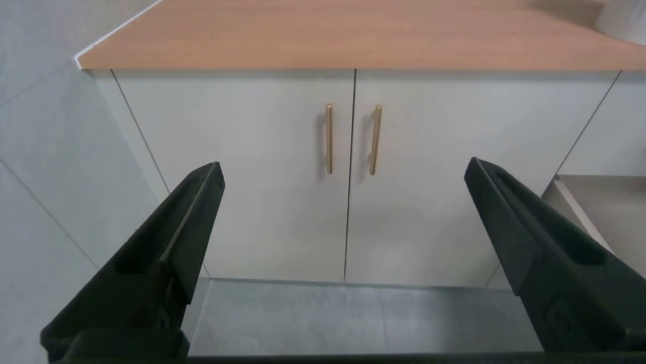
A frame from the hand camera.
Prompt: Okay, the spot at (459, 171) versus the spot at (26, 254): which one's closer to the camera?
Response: When the spot at (459, 171) and the spot at (26, 254) are compared by distance to the camera, the closer is the spot at (26, 254).

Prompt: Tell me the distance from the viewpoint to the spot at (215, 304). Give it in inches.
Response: The distance from the camera to the spot at (215, 304) is 39.8 inches.

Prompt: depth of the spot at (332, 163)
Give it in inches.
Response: The camera depth at the spot at (332, 163) is 23.7 inches.

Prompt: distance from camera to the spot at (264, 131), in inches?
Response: The picture puts the spot at (264, 131) at a depth of 23.3 inches.

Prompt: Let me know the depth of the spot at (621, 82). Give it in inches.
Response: Measured from the camera, the spot at (621, 82) is 19.2 inches away.

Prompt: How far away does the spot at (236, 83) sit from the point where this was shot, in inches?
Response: The camera's distance to the spot at (236, 83) comes out to 20.7 inches.

